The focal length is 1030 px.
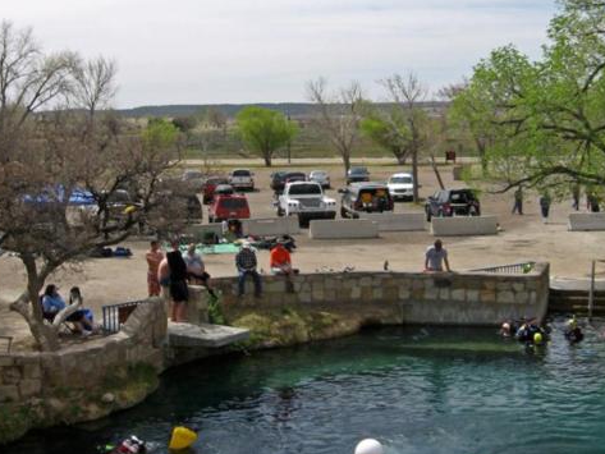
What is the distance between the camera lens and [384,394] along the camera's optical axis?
799 inches

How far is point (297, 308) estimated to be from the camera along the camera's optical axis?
25.4 meters

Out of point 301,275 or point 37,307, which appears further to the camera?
point 301,275

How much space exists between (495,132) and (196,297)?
34.7ft

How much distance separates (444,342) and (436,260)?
261 cm

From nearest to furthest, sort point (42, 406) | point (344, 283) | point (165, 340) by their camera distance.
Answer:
point (42, 406) < point (165, 340) < point (344, 283)

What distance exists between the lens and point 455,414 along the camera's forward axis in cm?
1896

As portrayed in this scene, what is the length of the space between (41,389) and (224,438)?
3406 millimetres

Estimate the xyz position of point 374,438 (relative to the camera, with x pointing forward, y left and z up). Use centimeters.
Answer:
(1765, -121, -358)

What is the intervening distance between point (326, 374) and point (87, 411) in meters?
5.55

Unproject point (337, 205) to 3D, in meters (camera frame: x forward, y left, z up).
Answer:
(50.66, -1.70, 1.08)

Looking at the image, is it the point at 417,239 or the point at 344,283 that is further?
the point at 417,239

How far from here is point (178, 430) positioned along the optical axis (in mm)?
17289

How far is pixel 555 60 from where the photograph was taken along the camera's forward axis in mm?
27443

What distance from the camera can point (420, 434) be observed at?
17.9 m

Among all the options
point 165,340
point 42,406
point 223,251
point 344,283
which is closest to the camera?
point 42,406

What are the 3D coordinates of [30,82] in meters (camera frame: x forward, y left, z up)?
(61.98, 16.59, 8.79)

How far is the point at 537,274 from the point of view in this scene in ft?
84.7

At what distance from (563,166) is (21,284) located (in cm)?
1514

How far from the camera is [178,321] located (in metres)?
22.9

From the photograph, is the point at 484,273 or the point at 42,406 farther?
the point at 484,273

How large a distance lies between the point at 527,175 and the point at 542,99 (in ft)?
7.80

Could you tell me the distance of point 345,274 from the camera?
1023 inches
